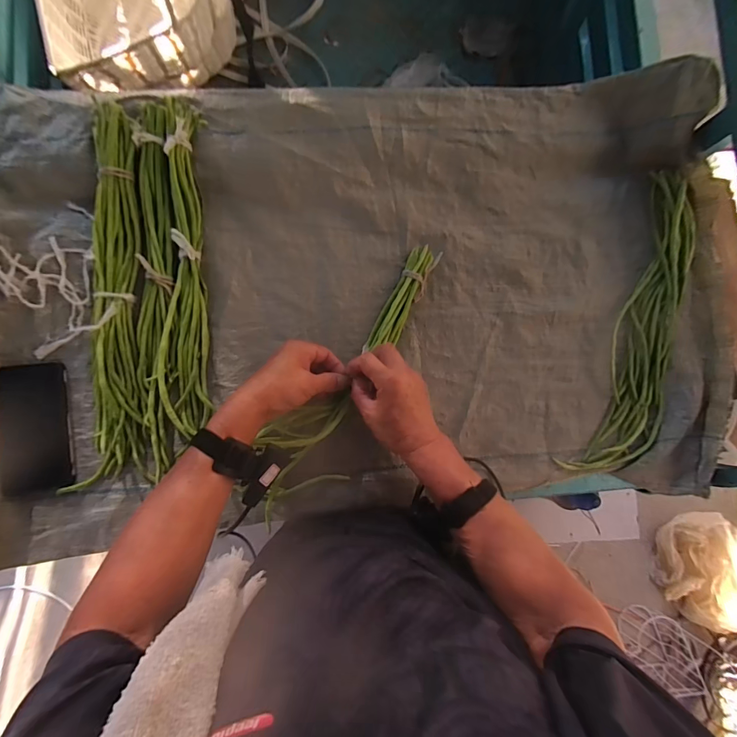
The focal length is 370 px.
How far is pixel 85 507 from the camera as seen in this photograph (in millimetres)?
494

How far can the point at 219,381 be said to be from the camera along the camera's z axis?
531 mm

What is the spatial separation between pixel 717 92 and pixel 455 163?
35.7 cm

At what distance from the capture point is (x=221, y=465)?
1.247 feet

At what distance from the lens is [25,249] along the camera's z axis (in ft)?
1.692

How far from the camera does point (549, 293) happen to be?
567 mm

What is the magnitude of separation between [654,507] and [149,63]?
1.969 metres

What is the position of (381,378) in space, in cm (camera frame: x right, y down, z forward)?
(1.5, 1.2, 43.7)

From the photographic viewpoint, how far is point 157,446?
0.499 m

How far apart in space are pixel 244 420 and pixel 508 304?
414 millimetres

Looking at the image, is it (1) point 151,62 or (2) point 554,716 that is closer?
(2) point 554,716

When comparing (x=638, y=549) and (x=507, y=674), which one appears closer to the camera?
(x=507, y=674)

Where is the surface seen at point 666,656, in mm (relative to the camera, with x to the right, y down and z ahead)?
(1118, 1082, 1389)

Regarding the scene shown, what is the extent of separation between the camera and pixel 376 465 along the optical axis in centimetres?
53.3

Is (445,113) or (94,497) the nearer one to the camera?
(94,497)

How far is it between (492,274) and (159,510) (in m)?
0.524

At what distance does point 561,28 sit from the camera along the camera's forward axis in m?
0.856

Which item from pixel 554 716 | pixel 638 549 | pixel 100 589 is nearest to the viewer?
pixel 554 716

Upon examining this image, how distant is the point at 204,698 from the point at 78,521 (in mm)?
416

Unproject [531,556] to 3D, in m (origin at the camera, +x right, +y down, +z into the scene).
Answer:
(0.162, 0.187, 0.367)

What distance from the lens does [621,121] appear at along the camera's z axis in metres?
0.577

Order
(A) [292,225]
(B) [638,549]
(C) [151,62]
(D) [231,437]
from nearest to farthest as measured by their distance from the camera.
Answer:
(D) [231,437]
(A) [292,225]
(C) [151,62]
(B) [638,549]

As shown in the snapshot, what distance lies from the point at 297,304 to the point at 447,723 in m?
0.480
